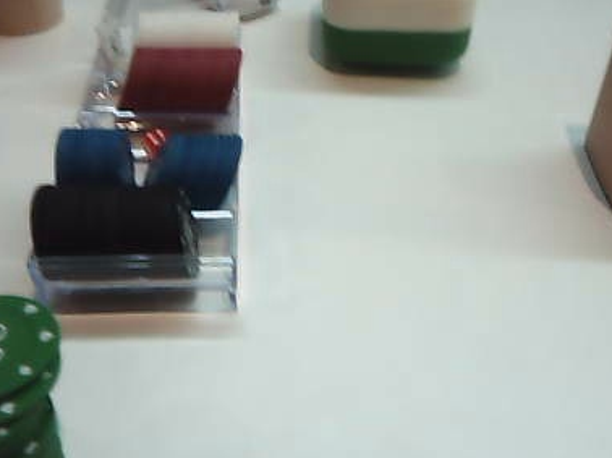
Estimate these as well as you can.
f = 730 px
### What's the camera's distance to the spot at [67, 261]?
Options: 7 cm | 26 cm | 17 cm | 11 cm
26 cm

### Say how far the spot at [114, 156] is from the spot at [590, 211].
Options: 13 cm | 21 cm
21 cm

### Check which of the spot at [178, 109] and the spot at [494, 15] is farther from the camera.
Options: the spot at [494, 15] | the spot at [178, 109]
the spot at [494, 15]

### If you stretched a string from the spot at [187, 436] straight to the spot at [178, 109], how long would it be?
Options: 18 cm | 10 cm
18 cm

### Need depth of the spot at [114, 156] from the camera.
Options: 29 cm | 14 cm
29 cm

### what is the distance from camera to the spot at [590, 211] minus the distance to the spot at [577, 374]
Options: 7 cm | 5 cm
7 cm

